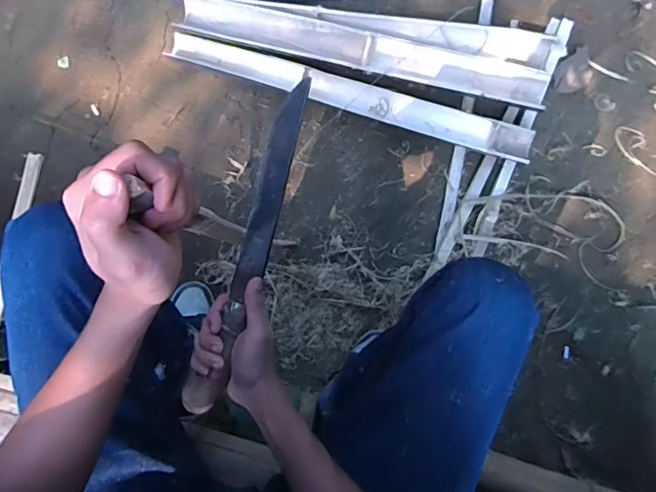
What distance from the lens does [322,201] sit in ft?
3.88

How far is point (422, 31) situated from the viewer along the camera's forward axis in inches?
46.71

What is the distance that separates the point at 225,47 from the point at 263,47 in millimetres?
100

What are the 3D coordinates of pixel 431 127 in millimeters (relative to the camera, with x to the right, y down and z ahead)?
(242, -277, 1158)

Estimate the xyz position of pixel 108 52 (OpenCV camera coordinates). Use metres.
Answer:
(-0.570, -0.502, 1.282)

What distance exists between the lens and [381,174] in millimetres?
1181

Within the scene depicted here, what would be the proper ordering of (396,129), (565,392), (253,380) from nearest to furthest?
1. (253,380)
2. (565,392)
3. (396,129)

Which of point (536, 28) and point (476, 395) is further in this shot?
point (536, 28)

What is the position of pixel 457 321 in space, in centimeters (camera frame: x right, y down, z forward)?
(12.8, 7.4, 48.9)

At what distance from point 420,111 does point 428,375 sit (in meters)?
0.82

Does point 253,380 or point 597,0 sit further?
point 597,0

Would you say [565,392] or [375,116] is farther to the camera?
[375,116]

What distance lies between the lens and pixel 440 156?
117.5 cm

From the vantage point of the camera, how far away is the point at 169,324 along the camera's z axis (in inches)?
29.72

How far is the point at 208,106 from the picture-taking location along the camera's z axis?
1231mm

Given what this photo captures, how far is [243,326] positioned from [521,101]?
3.215 feet

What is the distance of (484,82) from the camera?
1194 mm

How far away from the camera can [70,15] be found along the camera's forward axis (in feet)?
4.27

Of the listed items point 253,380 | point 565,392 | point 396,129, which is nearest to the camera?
point 253,380

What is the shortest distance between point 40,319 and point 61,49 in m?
1.09

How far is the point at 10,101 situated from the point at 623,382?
5.238 feet

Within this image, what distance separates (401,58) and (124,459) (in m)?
1.05

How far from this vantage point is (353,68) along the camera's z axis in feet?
3.90
